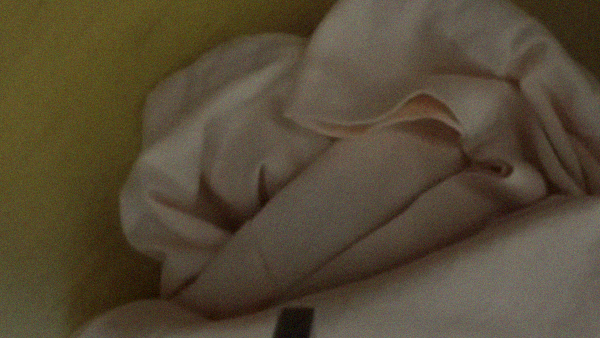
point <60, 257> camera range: 28.0 cm
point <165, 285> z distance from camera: 27.2 cm
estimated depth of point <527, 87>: 23.3 cm
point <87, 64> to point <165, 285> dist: 8.0 cm
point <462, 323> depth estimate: 22.9 cm
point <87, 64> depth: 25.6 cm
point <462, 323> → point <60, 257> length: 14.8 cm
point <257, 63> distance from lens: 25.3 cm
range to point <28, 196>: 26.9 cm
